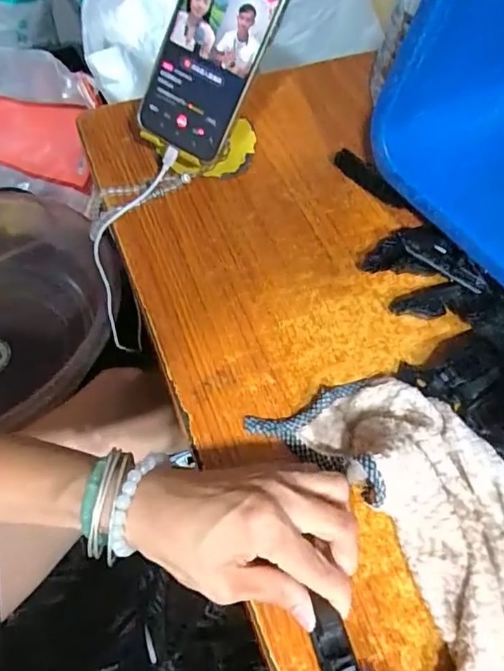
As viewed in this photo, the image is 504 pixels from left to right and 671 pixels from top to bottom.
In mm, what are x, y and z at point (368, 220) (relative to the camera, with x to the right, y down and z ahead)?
(101, -101, 431)

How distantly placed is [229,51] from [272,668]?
1.304 feet

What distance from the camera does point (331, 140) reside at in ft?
1.571

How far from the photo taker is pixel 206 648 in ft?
1.878

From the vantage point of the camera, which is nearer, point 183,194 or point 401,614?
point 401,614

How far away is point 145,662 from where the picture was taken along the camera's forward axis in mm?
537

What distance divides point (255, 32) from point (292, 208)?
14.3 cm

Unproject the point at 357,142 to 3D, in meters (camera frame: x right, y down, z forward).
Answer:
(0.105, -0.193, 0.485)

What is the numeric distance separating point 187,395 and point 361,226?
0.686 feet

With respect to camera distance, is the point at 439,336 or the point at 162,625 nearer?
the point at 439,336

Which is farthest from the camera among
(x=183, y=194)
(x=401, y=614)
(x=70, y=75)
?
(x=70, y=75)

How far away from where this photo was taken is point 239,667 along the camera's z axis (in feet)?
1.910

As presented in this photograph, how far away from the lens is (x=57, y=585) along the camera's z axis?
0.589 metres

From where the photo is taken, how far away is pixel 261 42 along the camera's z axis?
0.356 m

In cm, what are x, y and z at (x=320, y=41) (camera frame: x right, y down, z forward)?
(10.0, -43.0, 69.4)

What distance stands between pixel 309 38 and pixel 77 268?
0.461 meters

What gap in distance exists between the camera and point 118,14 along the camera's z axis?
0.687m

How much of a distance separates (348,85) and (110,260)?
31.7cm

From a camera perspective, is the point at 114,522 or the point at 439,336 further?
the point at 439,336

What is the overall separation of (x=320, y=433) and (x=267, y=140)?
29.6 cm

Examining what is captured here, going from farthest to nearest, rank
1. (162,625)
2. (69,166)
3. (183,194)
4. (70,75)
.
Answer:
(69,166)
(70,75)
(162,625)
(183,194)

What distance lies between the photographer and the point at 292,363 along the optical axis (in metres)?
0.366

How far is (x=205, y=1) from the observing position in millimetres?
364
